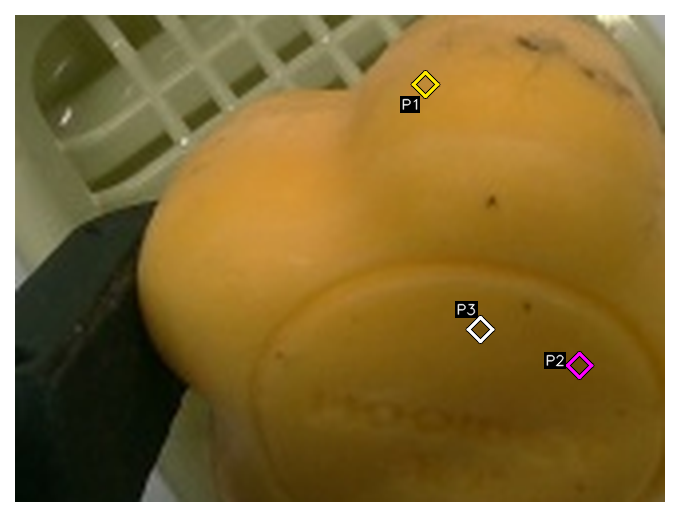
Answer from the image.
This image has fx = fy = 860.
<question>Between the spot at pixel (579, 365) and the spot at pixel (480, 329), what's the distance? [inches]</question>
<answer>Somewhere around 0.3 in.</answer>
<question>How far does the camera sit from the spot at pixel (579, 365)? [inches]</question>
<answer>Close to 2.7 in.</answer>
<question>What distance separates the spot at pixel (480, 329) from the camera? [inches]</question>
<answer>Around 2.6 in.</answer>
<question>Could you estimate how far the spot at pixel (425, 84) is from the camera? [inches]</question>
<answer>About 2.6 in from the camera.</answer>
